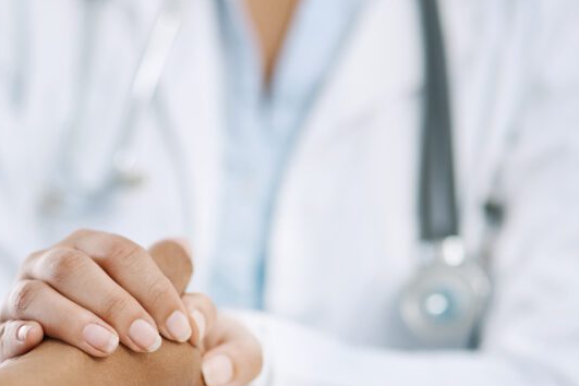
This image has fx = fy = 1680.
Operator: Camera distance of the stethoscope chest piece?
Robot: Estimated at 112.1 centimeters.
